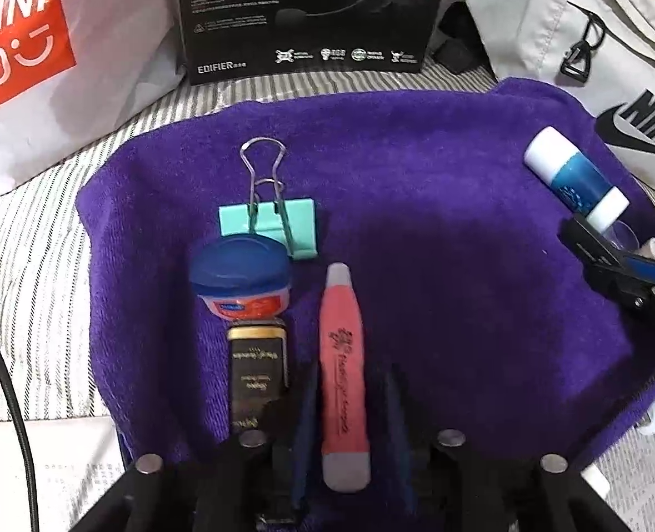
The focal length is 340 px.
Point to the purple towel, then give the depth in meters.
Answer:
[467, 246], 0.164 meters

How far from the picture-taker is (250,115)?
16.4 cm

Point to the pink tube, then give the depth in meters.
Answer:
[342,379], 0.115 meters

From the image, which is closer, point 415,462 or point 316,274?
point 415,462

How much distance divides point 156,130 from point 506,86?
0.830ft

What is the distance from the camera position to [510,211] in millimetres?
181

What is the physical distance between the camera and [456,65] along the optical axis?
0.953ft

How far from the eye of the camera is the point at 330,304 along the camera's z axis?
5.17 inches

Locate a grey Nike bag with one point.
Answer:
[611, 63]

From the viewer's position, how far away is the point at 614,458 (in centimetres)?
10.7

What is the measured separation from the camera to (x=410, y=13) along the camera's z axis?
0.22 meters

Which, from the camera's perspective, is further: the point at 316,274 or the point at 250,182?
the point at 250,182

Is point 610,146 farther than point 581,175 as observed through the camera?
Yes

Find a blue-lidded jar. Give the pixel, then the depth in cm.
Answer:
(240, 285), 11.1 cm

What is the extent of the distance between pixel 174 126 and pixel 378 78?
189mm

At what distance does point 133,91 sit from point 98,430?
0.23 metres

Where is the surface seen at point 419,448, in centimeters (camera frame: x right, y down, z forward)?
(2.2, 4.4, 7.1)

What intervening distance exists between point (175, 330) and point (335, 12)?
0.25 metres

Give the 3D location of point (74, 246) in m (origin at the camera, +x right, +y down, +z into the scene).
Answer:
(-0.148, -0.014, 0.159)

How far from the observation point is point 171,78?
22.9 cm

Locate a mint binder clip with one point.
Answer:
(270, 224)

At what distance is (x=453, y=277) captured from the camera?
15.3cm
